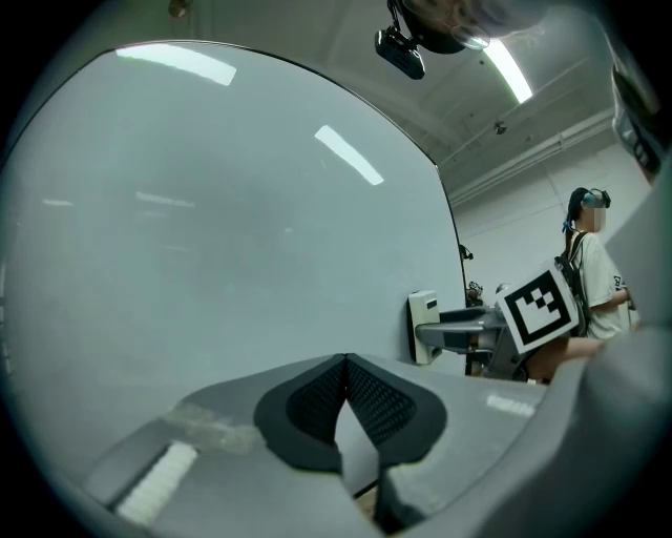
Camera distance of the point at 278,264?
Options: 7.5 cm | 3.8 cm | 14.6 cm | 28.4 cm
14.6 cm
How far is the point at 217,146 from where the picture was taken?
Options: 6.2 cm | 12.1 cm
12.1 cm
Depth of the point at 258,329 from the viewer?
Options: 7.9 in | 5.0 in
5.0 in
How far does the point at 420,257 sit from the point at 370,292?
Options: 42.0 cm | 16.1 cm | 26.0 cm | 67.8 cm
16.1 cm
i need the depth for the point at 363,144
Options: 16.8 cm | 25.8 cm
25.8 cm
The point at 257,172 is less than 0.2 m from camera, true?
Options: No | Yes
Yes
